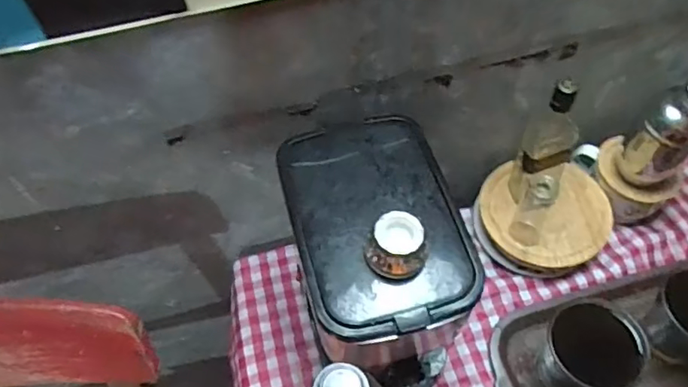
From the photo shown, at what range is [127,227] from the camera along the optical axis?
628mm

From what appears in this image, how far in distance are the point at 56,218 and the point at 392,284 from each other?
37.2 centimetres

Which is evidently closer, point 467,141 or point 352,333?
point 352,333

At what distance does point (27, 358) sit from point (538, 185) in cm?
52.5

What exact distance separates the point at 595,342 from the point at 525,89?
11.54 inches

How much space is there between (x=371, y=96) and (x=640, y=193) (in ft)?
1.168

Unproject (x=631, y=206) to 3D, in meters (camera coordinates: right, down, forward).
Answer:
(0.351, 0.016, 0.671)

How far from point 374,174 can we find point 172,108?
0.199m

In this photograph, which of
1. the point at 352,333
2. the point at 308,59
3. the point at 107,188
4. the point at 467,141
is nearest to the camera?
the point at 352,333

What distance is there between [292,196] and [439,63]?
0.208 m

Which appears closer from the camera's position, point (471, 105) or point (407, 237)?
point (407, 237)

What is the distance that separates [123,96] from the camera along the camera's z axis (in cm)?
47.0

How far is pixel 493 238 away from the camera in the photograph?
0.658 m

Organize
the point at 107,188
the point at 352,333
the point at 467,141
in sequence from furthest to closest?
the point at 467,141, the point at 107,188, the point at 352,333

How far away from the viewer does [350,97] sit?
551mm

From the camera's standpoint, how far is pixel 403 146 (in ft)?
1.568

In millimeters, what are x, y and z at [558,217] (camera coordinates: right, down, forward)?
(259, 30, 665)

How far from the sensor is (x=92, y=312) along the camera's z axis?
46.9cm

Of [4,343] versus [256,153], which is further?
[256,153]

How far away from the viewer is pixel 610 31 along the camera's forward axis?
0.581 metres

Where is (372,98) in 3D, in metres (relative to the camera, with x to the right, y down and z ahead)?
(0.029, -0.097, 0.560)

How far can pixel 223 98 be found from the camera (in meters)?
0.519

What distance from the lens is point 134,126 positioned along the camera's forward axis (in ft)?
1.643
